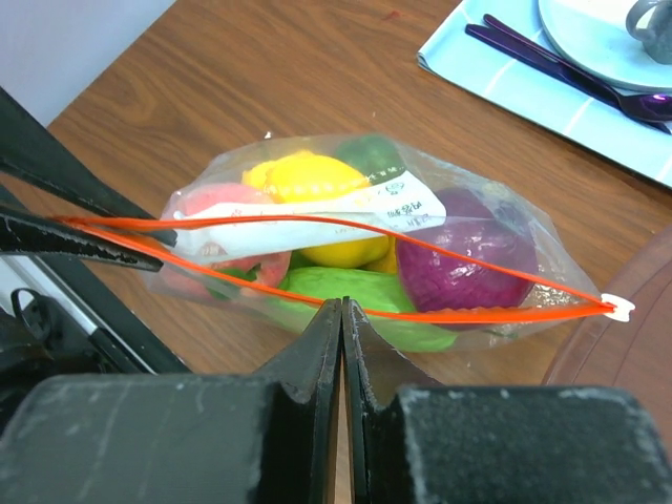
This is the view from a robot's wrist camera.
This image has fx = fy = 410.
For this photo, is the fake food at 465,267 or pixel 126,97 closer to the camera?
The fake food at 465,267 is nearer the lens.
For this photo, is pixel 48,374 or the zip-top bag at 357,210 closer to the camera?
The zip-top bag at 357,210 is nearer the lens.
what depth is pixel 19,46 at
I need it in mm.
That's 432mm.
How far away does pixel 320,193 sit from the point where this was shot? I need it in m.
0.229m, roughly.
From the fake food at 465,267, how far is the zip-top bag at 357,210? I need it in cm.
About 6.1cm apart.
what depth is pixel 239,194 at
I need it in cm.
Somewhere near 21.0cm.
